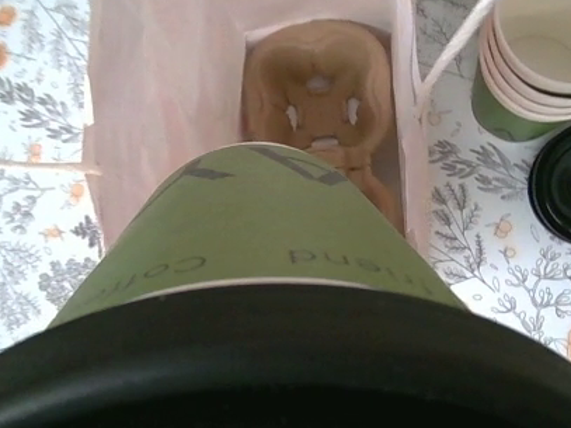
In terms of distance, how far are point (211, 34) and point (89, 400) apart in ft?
1.09

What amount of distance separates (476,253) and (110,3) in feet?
1.04

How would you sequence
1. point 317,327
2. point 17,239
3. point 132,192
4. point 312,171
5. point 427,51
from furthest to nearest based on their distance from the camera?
1. point 17,239
2. point 427,51
3. point 132,192
4. point 312,171
5. point 317,327

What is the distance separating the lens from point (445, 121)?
0.44 m

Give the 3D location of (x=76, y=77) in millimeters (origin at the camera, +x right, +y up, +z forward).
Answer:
(-190, 123, 501)

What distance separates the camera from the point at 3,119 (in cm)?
50.8

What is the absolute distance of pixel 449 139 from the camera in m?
0.44

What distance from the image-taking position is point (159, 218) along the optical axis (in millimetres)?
92

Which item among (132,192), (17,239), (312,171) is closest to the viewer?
(312,171)

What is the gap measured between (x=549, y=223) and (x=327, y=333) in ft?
1.29

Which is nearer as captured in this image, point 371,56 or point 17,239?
point 371,56

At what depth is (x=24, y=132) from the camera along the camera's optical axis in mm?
503

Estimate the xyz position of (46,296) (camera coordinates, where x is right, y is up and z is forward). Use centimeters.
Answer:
(-21.4, -7.4, 47.8)

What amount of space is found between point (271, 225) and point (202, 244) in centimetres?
1.0

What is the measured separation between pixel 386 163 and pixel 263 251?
370 millimetres

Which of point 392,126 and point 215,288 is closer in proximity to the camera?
point 215,288

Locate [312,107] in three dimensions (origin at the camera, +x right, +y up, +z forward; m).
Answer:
(0.021, 0.086, 0.459)

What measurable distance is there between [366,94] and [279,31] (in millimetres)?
80

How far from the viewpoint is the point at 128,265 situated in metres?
0.07

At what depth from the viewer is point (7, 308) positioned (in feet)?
1.58

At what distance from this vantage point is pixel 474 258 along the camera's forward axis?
425mm

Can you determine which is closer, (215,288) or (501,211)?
(215,288)

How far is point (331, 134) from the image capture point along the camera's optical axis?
0.45 metres
